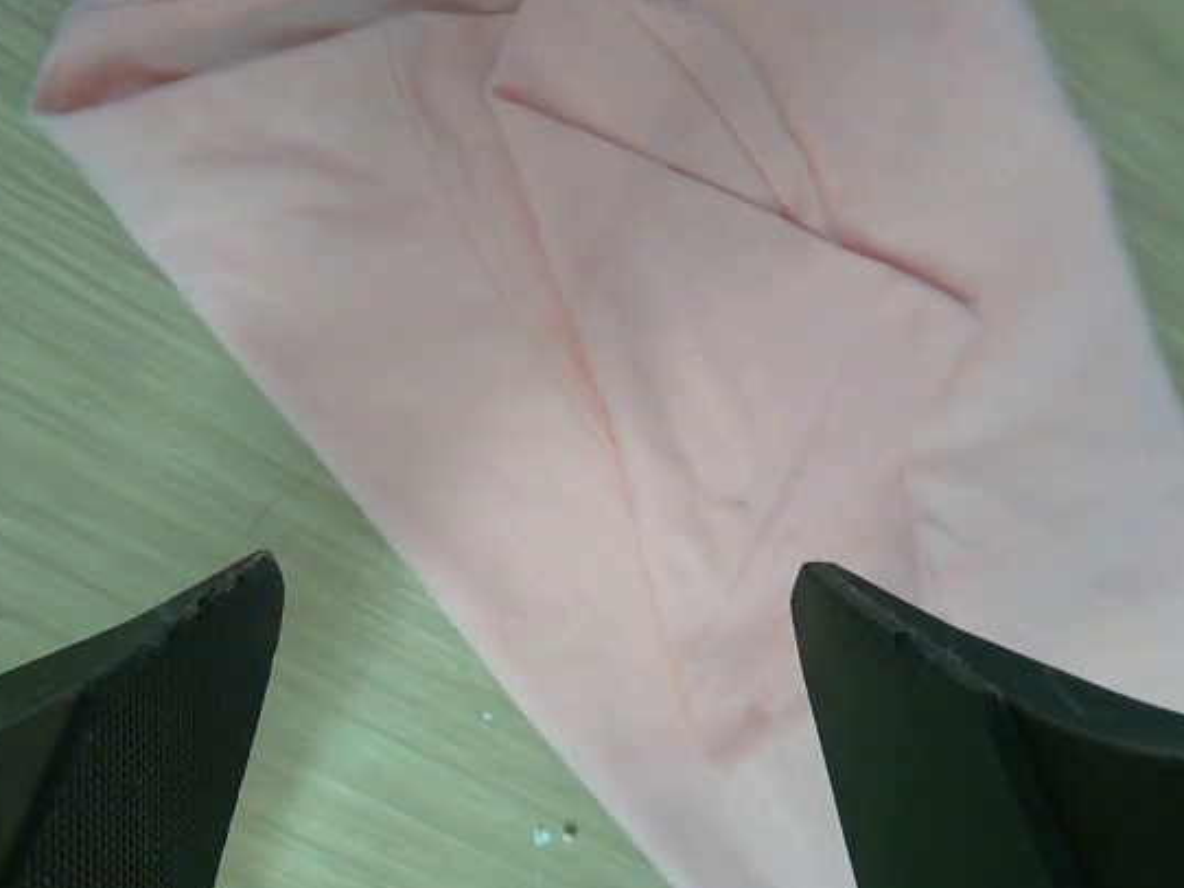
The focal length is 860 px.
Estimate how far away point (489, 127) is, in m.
0.231
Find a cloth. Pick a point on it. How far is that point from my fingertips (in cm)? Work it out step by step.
Where the fingertips would meet: pixel (545, 576), depth ≈ 14.9 cm
Cloth: pixel (672, 274), depth ≈ 24.5 cm
Forward = object depth - fingertip depth = 24.5 - 14.9 = 9.6 cm
Right of the fingertips ≈ 3.4 cm
Down from the fingertips ≈ -7.4 cm
Distance = sqrt(forward^2 + right^2 + down^2) = sqrt(9.6^2 + 3.4^2 + (-7.4)^2) = 12.6 cm
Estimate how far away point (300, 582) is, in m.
0.285
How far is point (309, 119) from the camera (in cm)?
23.1
